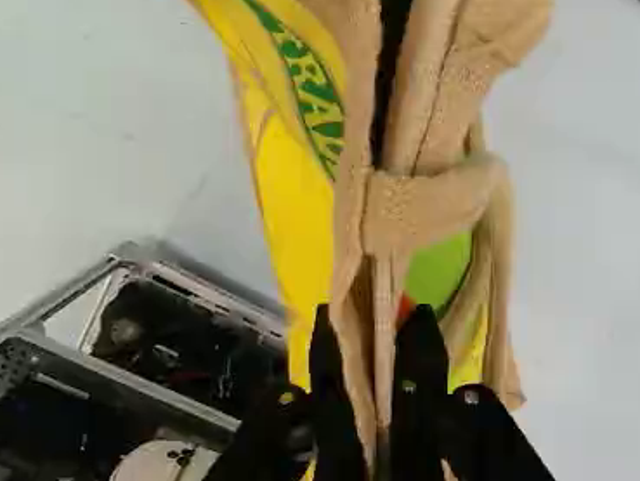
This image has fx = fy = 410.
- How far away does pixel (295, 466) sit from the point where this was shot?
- Looking through the camera, pixel (295, 466) is about 13.1cm away.
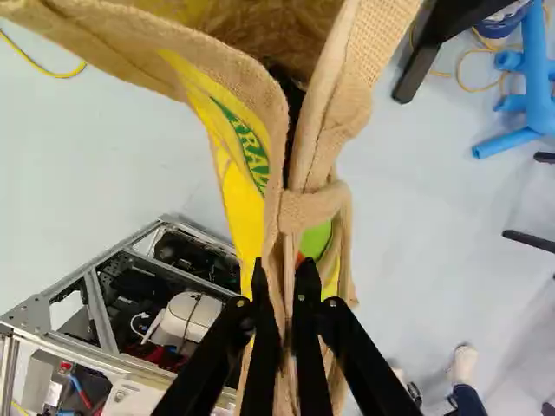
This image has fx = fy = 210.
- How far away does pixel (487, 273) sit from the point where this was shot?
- Looking through the camera, pixel (487, 273) is about 101.6cm away.
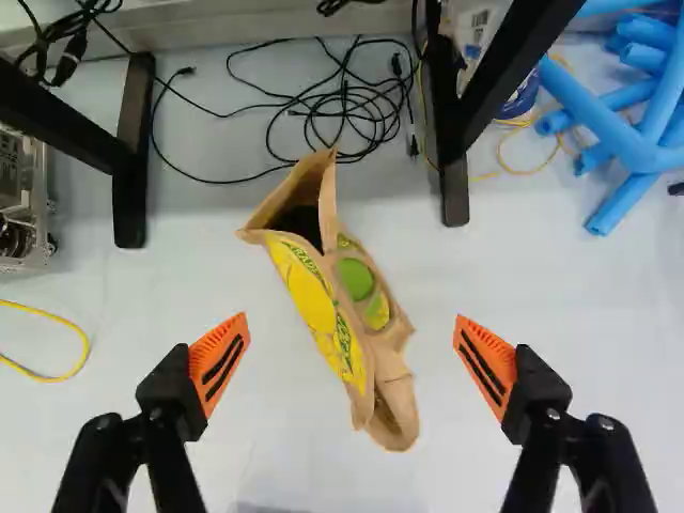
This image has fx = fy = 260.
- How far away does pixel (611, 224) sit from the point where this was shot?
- Looking through the camera, pixel (611, 224) is about 67.4cm away.
